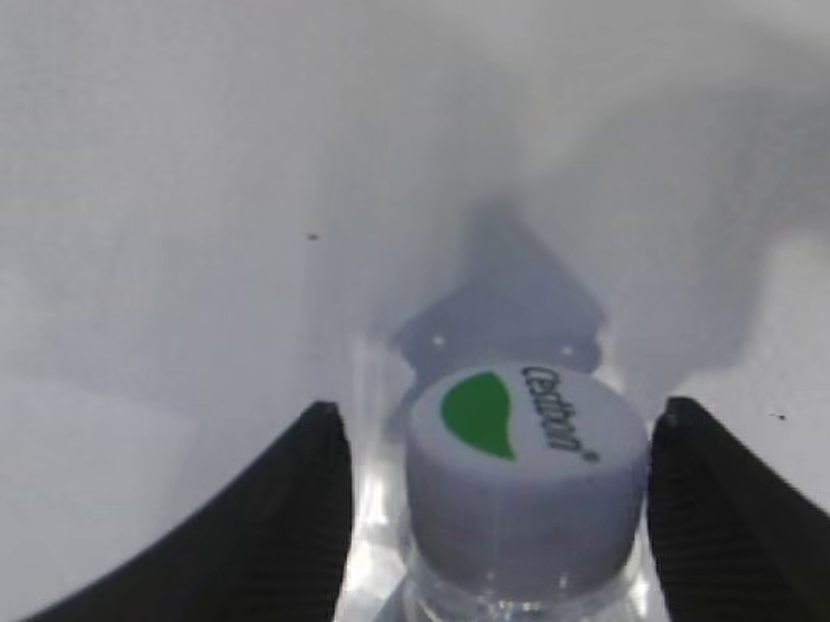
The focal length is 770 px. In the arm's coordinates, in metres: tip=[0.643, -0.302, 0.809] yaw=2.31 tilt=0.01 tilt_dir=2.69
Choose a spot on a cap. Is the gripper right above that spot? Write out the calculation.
Cap: at (525, 453)
Spot straight below the gripper: (496, 421)
Error right in the picture ~ 0.003 m
Error up in the picture ~ 0.014 m, after correcting for the viewing angle (in raw pixels, the point is below the landing spot)
Picture right, in the arm's axes = (cos(yaw), sin(yaw)) = (cos(2.31), sin(2.31)) = (-0.674, 0.739)
Picture up, in the arm's axes = (-sin(yaw), cos(yaw)) = (-0.739, -0.674)
Move = error right * picture right + error up * picture up = 0.003 * (-0.674, 0.739) + 0.014 * (-0.739, -0.674) = (-0.012, -0.007) m
New position = tip + move = (0.643, -0.302) + (-0.012, -0.007) = (0.631, -0.309) m
Length of the move = sqrt((-0.012)**2 + (-0.007)**2) = 0.014 m
Lined up (within 0.02 m)? 0.014 < 0.02, so yes
